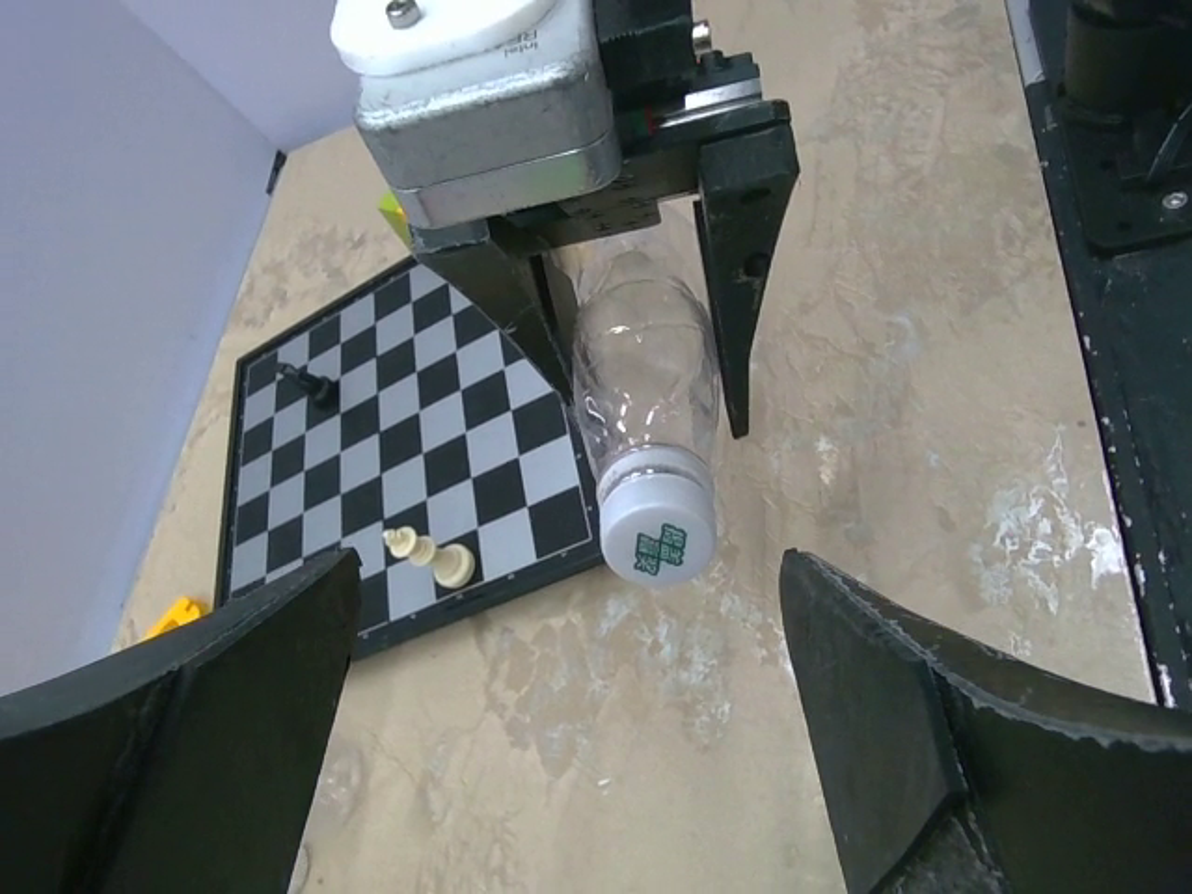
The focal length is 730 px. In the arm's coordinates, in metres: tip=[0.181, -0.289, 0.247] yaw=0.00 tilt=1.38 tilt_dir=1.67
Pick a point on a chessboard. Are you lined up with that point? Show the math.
Chessboard: at (444, 438)
Going straight down, the gripper lands at: (829, 729)
Gap right in the picture ≈ -0.216 m
Gap up in the picture ≈ 0.196 m
Picture right, in the arm's axes = (cos(yaw), sin(yaw)) = (cos(0.00), sin(0.00)) = (1.000, 0.000)
Picture up, in the arm's axes = (-sin(yaw), cos(yaw)) = (0.000, 1.000)
Move = gap right · picture right + gap up · picture up = -0.216 · (1.000, 0.000) + 0.196 · (0.000, 1.000) = (-0.216, 0.196) m
Goal = tip + move = (0.181, -0.289) + (-0.216, 0.196) = (-0.035, -0.093) m
Length of the move = √((-0.216)² + 0.196²) = 0.292 m
Lined up (within 0.02 m)? 0.292 ≥ 0.02, so no
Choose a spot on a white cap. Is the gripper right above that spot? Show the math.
White cap: at (656, 513)
Going straight down, the gripper lands at: (829, 729)
Gap right in the picture ≈ 0.008 m (measured in the arm's xy plane; from this camera angle, the point appears left of the landing spot)
Gap up in the picture ≈ 0.023 m
Picture right, in the arm's axes = (cos(yaw), sin(yaw)) = (cos(0.00), sin(0.00)) = (1.000, 0.000)
Picture up, in the arm's axes = (-sin(yaw), cos(yaw)) = (0.000, 1.000)
Move = gap right · picture right + gap up · picture up = 0.008 · (1.000, 0.000) + 0.023 · (0.000, 1.000) = (0.008, 0.023) m
Goal = tip + move = (0.181, -0.289) + (0.008, 0.023) = (0.189, -0.266) m
Length of the move = √(0.008² + 0.023²) = 0.024 m
Lined up (within 0.02 m)? 0.024 ≥ 0.02, so no
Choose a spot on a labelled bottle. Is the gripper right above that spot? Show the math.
Labelled bottle: at (647, 380)
Going straight down, the gripper lands at: (829, 729)
Gap right in the picture ≈ 0.004 m
Gap up in the picture ≈ 0.069 m
Picture right, in the arm's axes = (cos(yaw), sin(yaw)) = (cos(0.00), sin(0.00)) = (1.000, 0.000)
Picture up, in the arm's axes = (-sin(yaw), cos(yaw)) = (0.000, 1.000)
Move = gap right · picture right + gap up · picture up = 0.004 · (1.000, 0.000) + 0.069 · (0.000, 1.000) = (0.004, 0.069) m
Goal = tip + move = (0.181, -0.289) + (0.004, 0.069) = (0.185, -0.220) m
Length of the move = √(0.004² + 0.069²) = 0.069 m
Lined up (within 0.02 m)? 0.069 ≥ 0.02, so no
